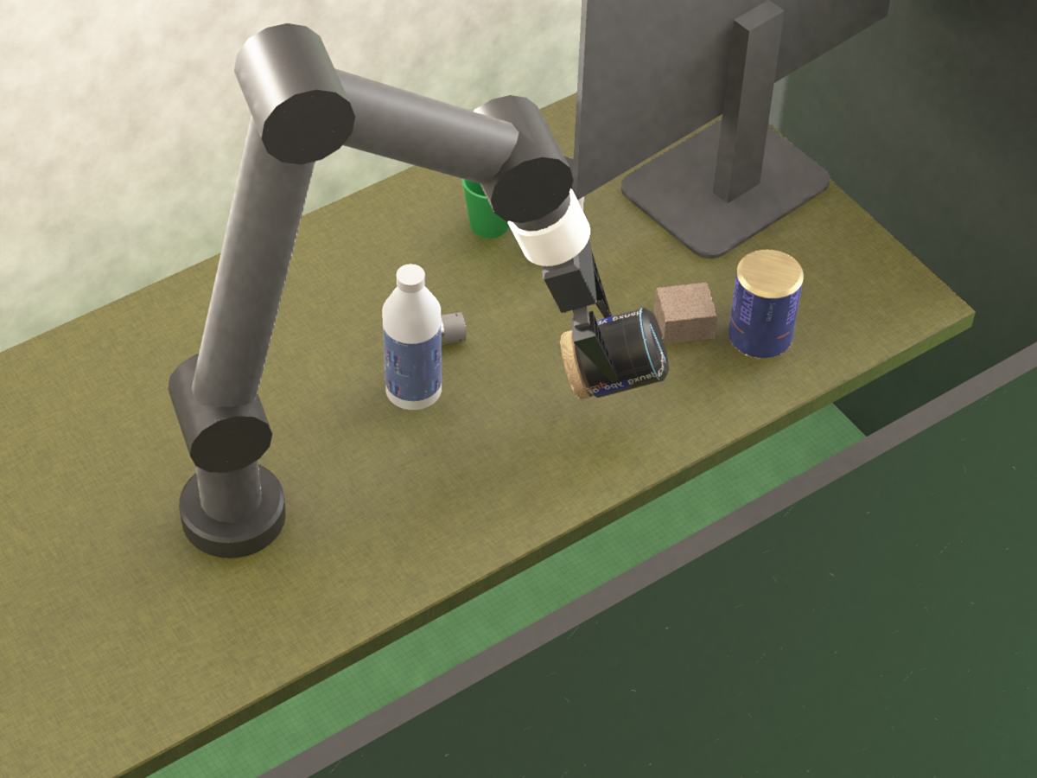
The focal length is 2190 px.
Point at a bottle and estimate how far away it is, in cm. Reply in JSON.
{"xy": [412, 341], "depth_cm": 234.8}
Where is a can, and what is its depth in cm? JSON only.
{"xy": [765, 303], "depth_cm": 241.9}
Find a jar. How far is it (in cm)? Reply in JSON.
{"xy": [626, 352], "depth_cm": 230.5}
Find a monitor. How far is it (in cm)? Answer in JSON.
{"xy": [688, 84], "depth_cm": 246.9}
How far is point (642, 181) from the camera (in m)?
2.663
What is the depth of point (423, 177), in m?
2.675
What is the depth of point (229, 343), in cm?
208.8
